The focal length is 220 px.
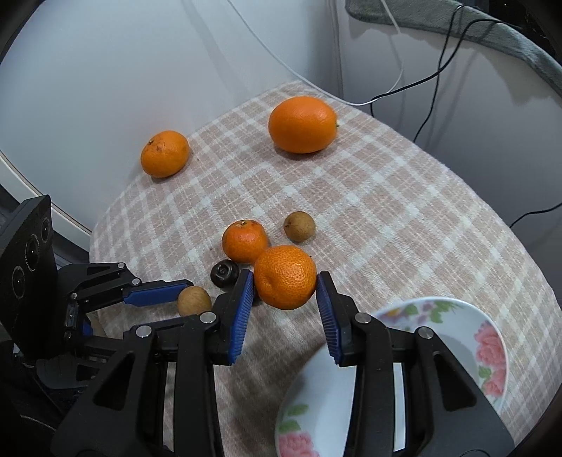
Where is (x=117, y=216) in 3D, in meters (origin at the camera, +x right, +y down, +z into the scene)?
(-0.255, -0.009, 0.263)

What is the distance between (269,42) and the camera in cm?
27.4

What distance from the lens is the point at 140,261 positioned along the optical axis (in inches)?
8.32

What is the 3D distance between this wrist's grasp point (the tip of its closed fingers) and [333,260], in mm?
62

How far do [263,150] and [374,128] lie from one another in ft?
0.469

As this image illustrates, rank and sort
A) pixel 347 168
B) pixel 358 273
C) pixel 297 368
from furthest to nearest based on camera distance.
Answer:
1. pixel 347 168
2. pixel 358 273
3. pixel 297 368

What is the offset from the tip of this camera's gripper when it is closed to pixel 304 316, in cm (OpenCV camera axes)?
(1.6, 3.7, 2.8)

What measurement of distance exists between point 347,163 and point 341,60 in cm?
33.0

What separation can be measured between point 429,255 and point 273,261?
13.7 cm

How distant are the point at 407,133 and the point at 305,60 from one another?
251mm

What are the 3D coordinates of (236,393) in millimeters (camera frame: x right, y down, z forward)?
(-36, 137, 131)

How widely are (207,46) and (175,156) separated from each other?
0.589ft

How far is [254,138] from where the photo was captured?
274 mm

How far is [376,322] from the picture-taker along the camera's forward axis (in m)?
0.074

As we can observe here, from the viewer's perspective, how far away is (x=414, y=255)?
16.0cm

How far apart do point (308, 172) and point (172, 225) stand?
0.164m

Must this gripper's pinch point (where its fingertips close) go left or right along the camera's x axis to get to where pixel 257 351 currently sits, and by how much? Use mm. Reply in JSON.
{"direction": "left", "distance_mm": 21}

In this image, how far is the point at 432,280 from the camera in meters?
0.146

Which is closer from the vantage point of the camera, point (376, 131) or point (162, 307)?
point (162, 307)

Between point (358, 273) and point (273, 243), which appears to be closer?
point (358, 273)

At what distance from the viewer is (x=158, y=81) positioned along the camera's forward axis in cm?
22.6

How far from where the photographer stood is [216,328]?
0.243 feet

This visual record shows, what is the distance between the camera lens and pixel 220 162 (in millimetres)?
263

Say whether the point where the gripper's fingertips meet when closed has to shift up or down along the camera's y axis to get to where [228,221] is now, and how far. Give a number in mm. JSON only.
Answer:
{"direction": "up", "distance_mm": 38}

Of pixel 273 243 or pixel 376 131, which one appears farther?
pixel 376 131

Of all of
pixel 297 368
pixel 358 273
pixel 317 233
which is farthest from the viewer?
pixel 317 233

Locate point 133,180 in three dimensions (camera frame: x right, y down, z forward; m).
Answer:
(-0.250, -0.071, 0.296)
